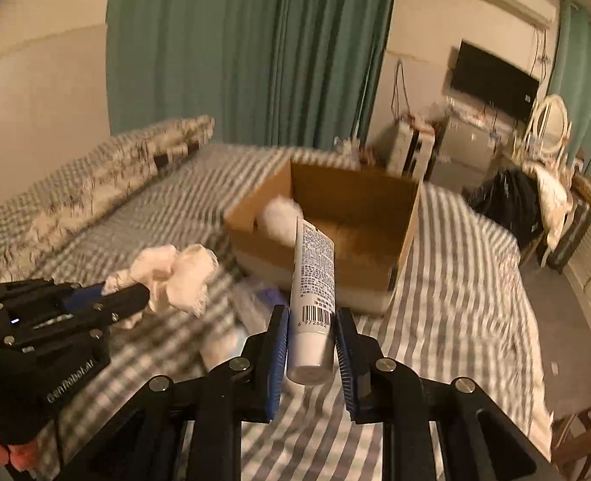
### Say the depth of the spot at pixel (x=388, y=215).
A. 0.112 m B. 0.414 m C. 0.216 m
B. 0.414 m

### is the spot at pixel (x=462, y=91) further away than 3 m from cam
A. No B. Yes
A. No

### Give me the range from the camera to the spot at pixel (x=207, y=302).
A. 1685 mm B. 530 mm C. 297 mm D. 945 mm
C. 297 mm

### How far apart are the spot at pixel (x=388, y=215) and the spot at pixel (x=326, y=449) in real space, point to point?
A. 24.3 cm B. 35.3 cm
B. 35.3 cm

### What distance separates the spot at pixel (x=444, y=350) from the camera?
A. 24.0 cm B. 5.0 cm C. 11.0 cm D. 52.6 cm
A. 24.0 cm

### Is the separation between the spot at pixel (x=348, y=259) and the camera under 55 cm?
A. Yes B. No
A. Yes

